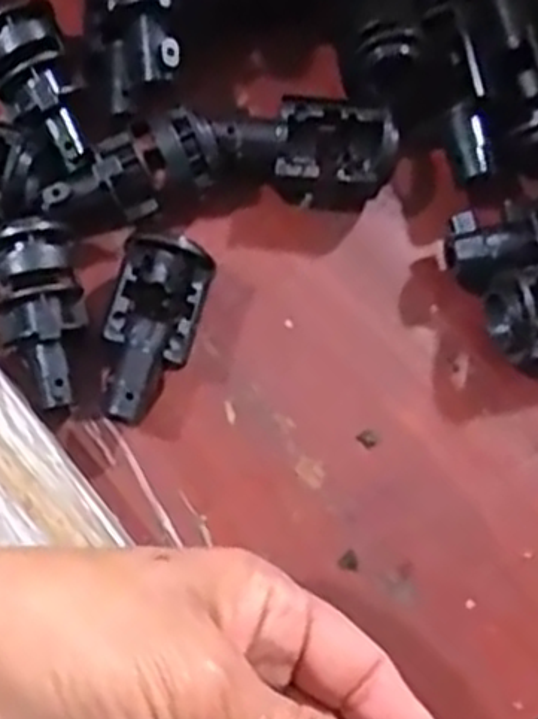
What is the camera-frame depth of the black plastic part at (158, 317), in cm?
28.5
